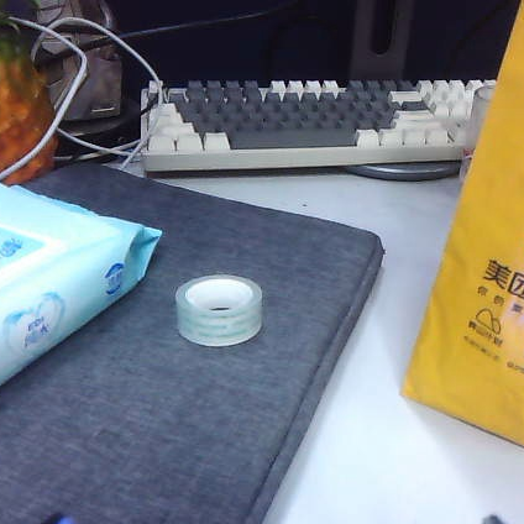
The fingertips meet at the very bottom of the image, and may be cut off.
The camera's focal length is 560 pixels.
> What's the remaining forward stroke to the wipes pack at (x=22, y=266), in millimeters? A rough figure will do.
~182 millimeters
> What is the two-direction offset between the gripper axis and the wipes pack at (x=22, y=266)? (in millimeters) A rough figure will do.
left: 141 millimeters / down: 40 millimeters
